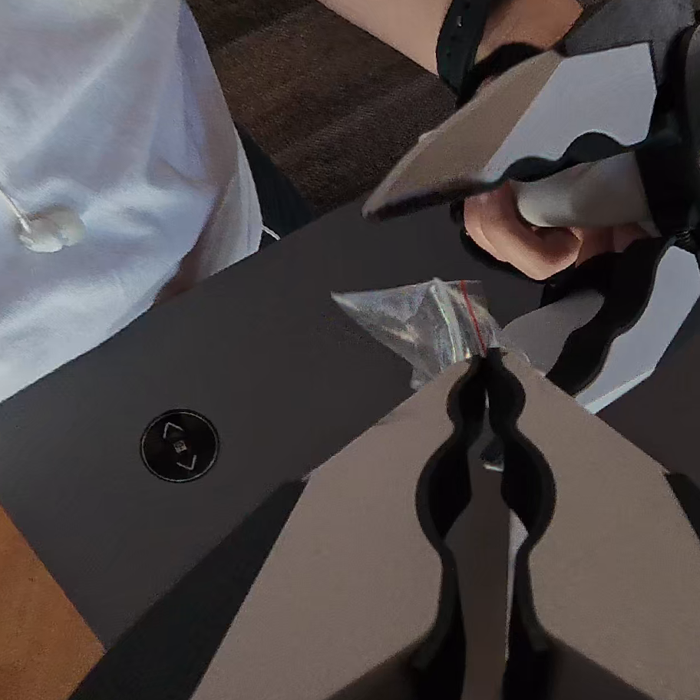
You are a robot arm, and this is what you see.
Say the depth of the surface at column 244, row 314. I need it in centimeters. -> 33.3 centimeters
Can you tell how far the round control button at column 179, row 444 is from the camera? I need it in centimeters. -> 32.3 centimeters
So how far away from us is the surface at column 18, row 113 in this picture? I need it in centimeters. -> 23.2 centimeters
